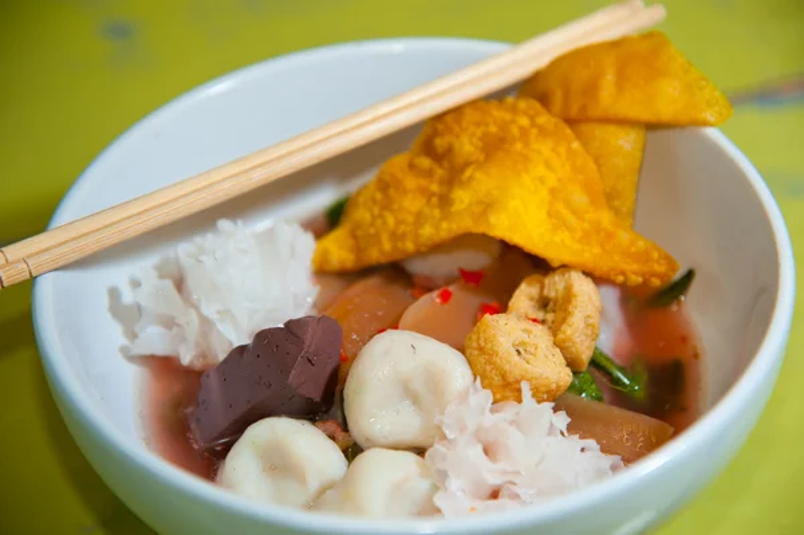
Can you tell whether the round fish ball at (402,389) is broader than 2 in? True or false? false
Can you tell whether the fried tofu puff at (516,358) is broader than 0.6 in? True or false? true
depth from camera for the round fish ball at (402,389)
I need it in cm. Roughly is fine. 29
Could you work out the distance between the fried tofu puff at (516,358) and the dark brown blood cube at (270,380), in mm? 56
